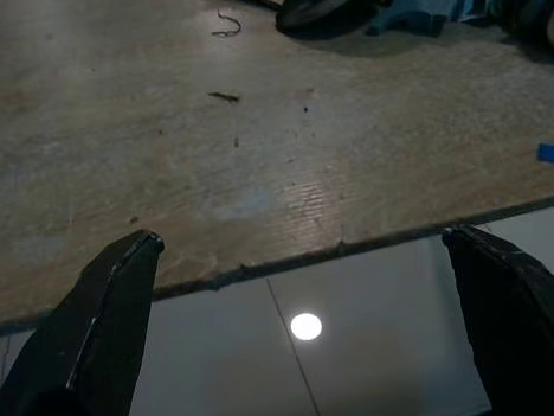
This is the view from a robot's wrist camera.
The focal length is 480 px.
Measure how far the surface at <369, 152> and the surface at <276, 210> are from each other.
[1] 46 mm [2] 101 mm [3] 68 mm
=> [3] 68 mm
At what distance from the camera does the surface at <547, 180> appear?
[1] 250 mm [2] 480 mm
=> [1] 250 mm
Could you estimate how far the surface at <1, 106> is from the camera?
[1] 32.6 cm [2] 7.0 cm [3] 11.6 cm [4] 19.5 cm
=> [1] 32.6 cm
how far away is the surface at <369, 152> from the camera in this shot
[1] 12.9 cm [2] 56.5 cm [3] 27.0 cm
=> [3] 27.0 cm
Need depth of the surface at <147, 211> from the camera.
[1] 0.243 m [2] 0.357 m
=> [1] 0.243 m
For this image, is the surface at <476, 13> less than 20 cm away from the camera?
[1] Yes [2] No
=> [2] No
